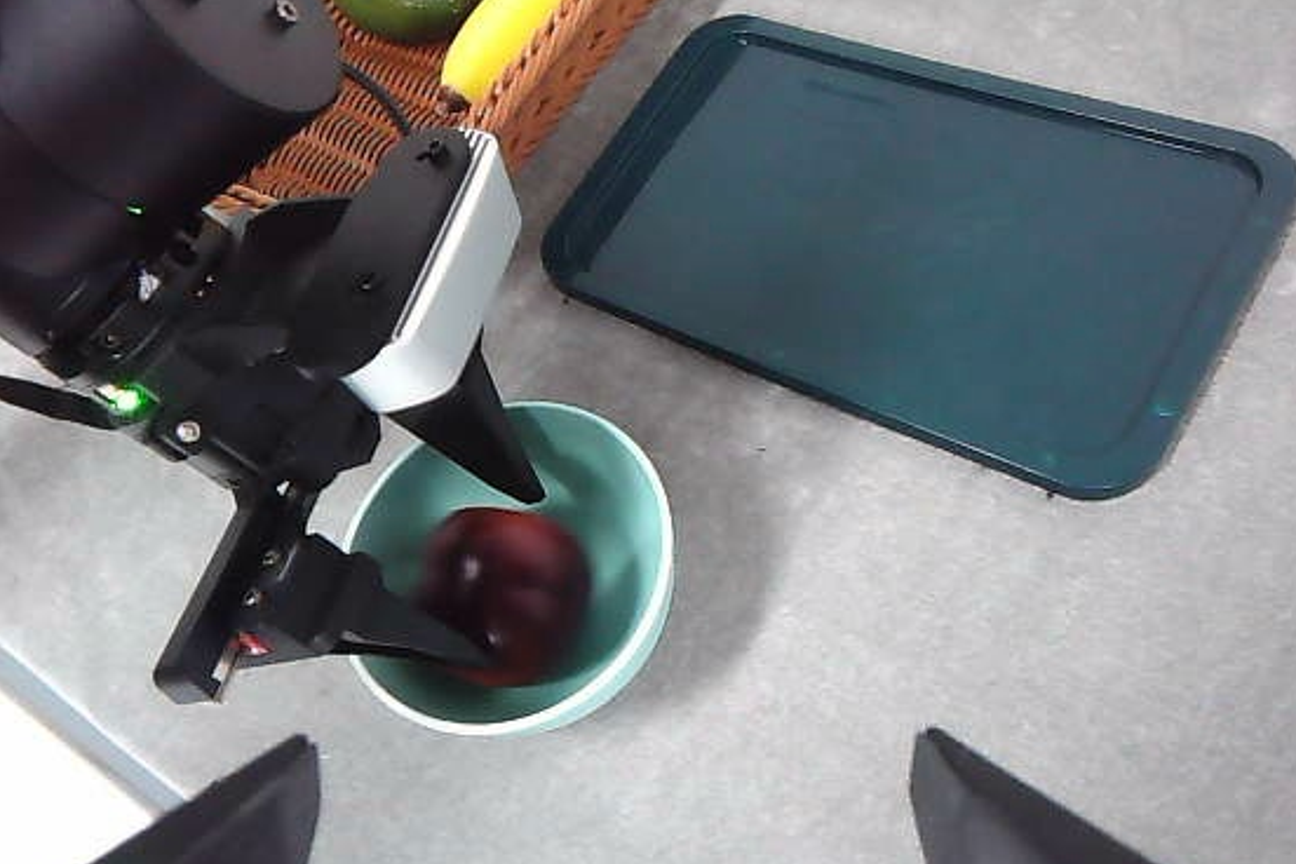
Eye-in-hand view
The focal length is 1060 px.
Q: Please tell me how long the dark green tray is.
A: 268 mm
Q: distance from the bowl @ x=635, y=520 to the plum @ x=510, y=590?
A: 53 mm
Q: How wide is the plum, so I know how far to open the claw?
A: 59 mm
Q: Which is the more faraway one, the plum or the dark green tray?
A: the dark green tray
